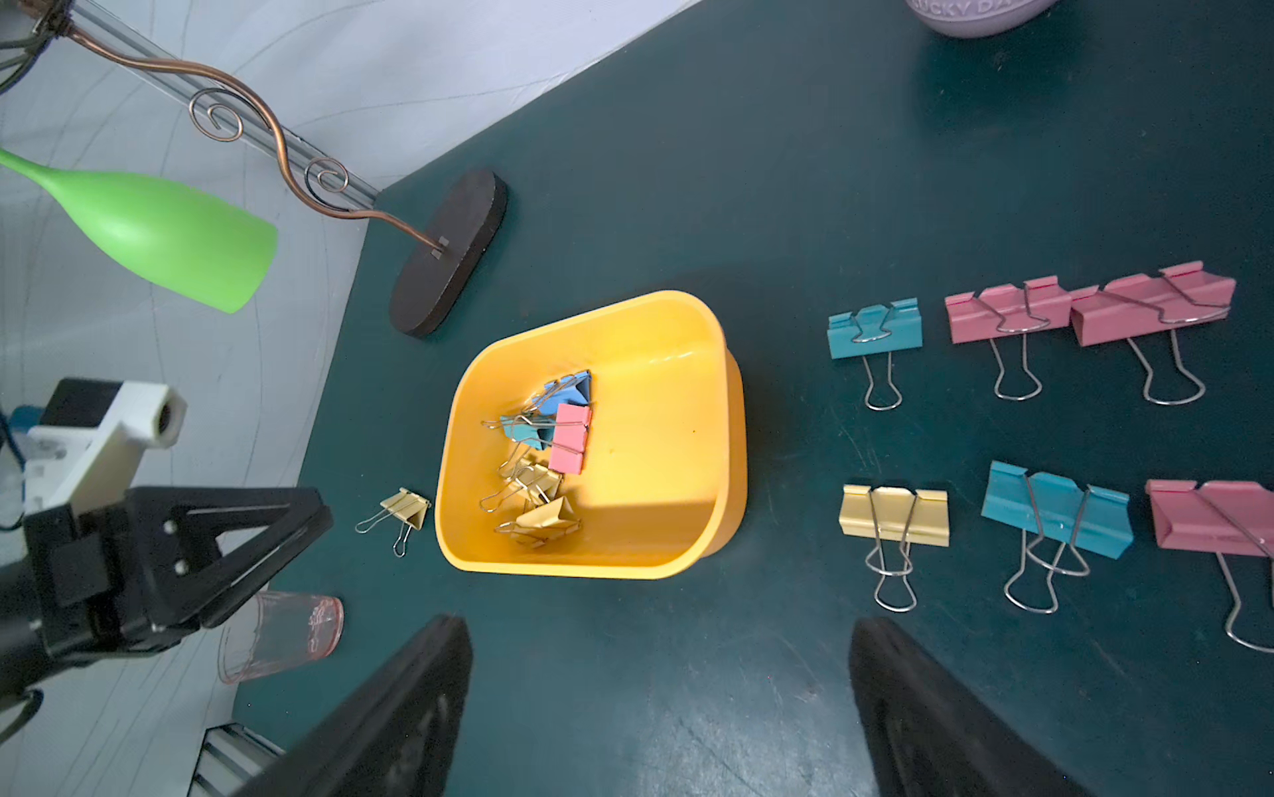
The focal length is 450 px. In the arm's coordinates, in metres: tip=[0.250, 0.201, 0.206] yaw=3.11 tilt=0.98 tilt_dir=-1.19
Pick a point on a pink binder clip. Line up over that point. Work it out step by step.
Pink binder clip: at (1138, 305)
Spot straight below the gripper: (828, 613)
Error right in the picture ≈ 0.160 m
Error up in the picture ≈ 0.126 m
Picture right, in the arm's axes = (cos(yaw), sin(yaw)) = (cos(3.11), sin(3.11)) = (-1.000, 0.032)
Picture up, in the arm's axes = (-sin(yaw), cos(yaw)) = (-0.032, -1.000)
Move = error right × picture right + error up × picture up = 0.160 × (-1.000, 0.032) + 0.126 × (-0.032, -1.000) = (-0.164, -0.121) m
New position = tip + move = (0.250, 0.201) + (-0.164, -0.121) = (0.086, 0.080) m
Length of the move = √((-0.164)² + (-0.121)²) = 0.204 m
Lined up before moving (within 0.02 m)? 0.204 ≥ 0.02, so no
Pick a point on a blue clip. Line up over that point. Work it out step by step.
Blue clip: at (878, 322)
Spot straight below the gripper: (828, 613)
Error right in the picture ≈ 0.052 m
Error up in the picture ≈ 0.150 m
Picture right, in the arm's axes = (cos(yaw), sin(yaw)) = (cos(3.11), sin(3.11)) = (-1.000, 0.032)
Picture up, in the arm's axes = (-sin(yaw), cos(yaw)) = (-0.032, -1.000)
Move = error right × picture right + error up × picture up = 0.052 × (-1.000, 0.032) + 0.150 × (-0.032, -1.000) = (-0.057, -0.148) m
New position = tip + move = (0.250, 0.201) + (-0.057, -0.148) = (0.193, 0.053) m
Length of the move = √((-0.057)² + (-0.148)²) = 0.159 m
Lined up before moving (within 0.02 m)? 0.159 ≥ 0.02, so no
